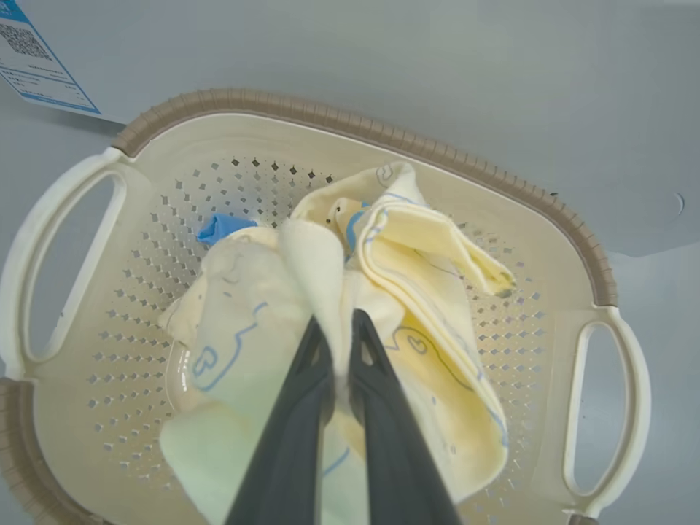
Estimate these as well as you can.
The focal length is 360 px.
the point at (257,85) depth = 7.3 inches
closer one (the point at (635,399), the point at (35,166)) = the point at (635,399)
further back: the point at (684,371) or the point at (342,154) = the point at (684,371)
camera-to-point at (553,313) distance = 7.7 inches
the point at (227,169) depth = 8.1 inches
